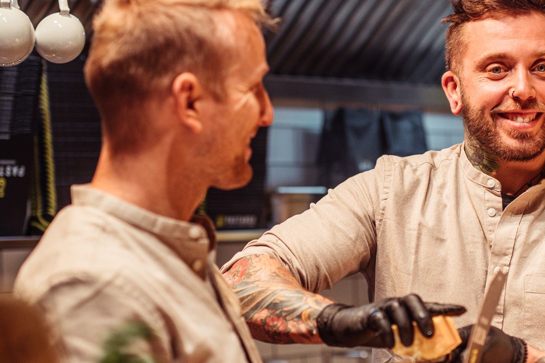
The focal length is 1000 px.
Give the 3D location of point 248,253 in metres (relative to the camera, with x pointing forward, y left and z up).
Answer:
(1.80, 0.04, -0.13)

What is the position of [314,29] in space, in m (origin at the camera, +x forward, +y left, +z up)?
(3.34, -0.14, 0.51)

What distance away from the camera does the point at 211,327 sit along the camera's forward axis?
115cm

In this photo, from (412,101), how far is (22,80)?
60.9 inches

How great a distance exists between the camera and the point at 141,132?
117 cm

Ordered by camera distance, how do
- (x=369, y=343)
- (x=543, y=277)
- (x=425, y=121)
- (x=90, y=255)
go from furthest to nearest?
(x=425, y=121)
(x=543, y=277)
(x=369, y=343)
(x=90, y=255)

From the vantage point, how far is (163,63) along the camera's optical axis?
1159 millimetres

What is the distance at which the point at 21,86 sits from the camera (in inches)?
107

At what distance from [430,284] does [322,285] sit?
207 mm

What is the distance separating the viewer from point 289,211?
11.0ft

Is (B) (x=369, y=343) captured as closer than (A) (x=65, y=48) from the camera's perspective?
Yes

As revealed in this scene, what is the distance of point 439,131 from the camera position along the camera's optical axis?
395 cm

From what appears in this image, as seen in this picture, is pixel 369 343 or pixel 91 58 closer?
pixel 91 58

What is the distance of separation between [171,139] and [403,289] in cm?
86

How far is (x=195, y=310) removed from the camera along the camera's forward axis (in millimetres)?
1142

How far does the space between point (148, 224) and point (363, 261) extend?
890 mm

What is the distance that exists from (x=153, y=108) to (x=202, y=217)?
0.56 feet

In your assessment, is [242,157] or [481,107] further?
[481,107]

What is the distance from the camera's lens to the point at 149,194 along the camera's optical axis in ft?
3.85

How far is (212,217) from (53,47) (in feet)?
3.63

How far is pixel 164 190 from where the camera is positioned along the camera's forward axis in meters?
1.18

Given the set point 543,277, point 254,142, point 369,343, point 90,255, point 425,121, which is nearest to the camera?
point 90,255

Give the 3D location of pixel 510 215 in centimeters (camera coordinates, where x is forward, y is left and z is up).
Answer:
(190, -46, -7)
